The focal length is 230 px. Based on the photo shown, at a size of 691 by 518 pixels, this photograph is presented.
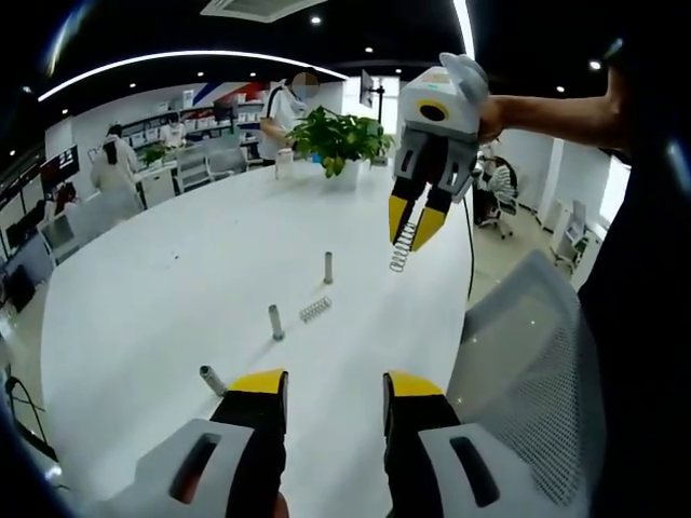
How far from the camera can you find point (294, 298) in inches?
14.36

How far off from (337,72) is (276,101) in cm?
487.6

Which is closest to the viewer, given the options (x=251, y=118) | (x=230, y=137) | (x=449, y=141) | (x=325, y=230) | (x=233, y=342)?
(x=449, y=141)

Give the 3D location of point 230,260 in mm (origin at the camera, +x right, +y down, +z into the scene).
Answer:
(-229, -18, 442)

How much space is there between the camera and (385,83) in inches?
164.41

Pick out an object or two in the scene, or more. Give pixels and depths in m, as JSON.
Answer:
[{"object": "held spring", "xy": [402, 250], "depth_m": 0.234}, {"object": "loose spring", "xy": [315, 310], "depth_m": 0.343}]

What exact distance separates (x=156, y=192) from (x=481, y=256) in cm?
377.4

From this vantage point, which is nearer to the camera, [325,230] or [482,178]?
[325,230]

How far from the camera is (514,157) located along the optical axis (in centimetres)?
322.8

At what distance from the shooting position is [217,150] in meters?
1.878

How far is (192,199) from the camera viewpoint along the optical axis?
0.806 m

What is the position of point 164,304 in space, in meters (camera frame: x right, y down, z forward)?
(-0.316, 0.064, 0.321)

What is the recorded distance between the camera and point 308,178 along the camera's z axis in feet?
3.342

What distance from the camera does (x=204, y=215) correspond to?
646 mm

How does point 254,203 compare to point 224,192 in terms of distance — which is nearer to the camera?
point 254,203

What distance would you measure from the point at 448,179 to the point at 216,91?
638.0 cm

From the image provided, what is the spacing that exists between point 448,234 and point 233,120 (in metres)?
4.310

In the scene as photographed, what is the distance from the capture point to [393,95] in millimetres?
4242
